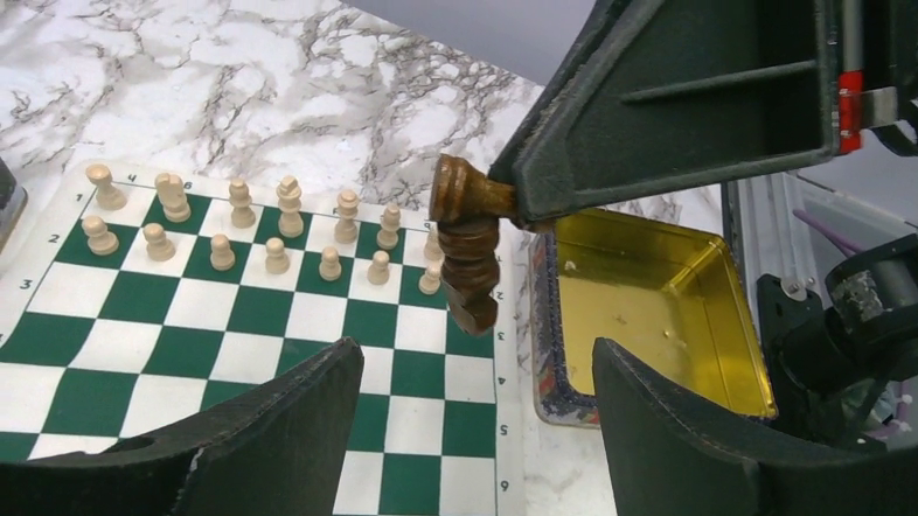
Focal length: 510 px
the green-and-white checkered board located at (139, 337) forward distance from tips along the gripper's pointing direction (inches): 3.9
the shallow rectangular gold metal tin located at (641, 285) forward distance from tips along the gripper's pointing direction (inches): 8.5
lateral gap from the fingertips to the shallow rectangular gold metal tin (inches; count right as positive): 5.4
